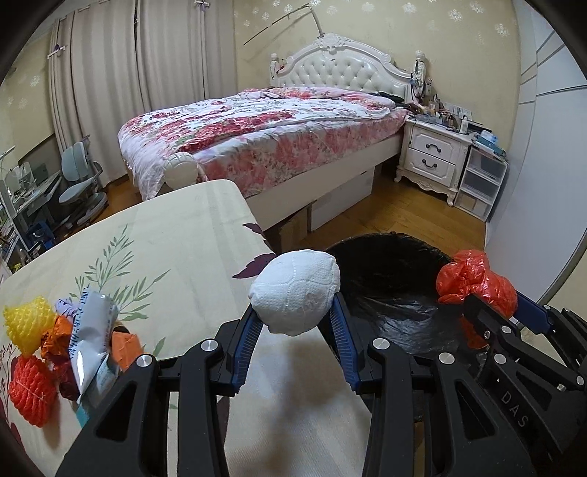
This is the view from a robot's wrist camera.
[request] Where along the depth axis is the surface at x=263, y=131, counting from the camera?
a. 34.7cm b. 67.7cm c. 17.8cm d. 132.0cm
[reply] b
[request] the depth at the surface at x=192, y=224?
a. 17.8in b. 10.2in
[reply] b
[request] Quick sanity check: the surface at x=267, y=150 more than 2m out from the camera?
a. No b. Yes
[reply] a
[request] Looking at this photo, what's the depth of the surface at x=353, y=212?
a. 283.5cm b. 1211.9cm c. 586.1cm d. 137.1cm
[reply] d
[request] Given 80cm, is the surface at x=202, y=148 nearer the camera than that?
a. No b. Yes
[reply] b
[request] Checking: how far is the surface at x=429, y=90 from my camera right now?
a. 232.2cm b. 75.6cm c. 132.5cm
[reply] c
